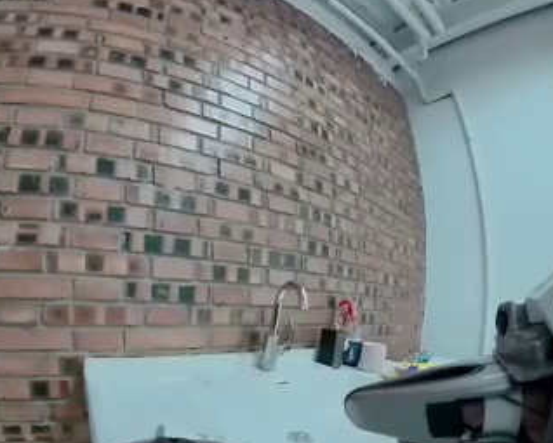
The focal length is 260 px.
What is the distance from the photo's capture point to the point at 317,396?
0.578 m

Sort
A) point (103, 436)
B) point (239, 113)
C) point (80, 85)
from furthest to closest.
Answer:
point (239, 113)
point (80, 85)
point (103, 436)

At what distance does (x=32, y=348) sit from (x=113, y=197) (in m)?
0.408

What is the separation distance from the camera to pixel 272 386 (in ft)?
1.925

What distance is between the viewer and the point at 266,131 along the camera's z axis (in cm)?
95.0

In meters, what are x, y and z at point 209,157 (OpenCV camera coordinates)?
(-0.181, -0.190, 0.767)

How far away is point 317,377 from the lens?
708mm

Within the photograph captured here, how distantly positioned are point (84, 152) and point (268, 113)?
63.8 centimetres

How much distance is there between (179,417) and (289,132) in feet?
3.180

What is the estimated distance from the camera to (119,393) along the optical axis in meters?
0.355

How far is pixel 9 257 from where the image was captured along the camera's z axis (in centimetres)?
36.1

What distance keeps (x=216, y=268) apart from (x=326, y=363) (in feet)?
1.635

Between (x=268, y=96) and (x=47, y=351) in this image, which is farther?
(x=268, y=96)

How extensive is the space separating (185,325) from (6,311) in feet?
1.444

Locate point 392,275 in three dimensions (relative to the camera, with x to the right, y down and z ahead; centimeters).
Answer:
(60.2, 24.5, 139.9)

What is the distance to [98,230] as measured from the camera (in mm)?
511

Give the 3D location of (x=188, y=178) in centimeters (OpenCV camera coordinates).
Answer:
(-22.7, -12.5, 70.5)

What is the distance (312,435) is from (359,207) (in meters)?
1.007

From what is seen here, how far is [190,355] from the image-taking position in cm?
59.2

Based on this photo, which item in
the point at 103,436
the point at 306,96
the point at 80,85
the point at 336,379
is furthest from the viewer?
the point at 306,96

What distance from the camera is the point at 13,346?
12.32 inches

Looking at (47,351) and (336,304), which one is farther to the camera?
(336,304)
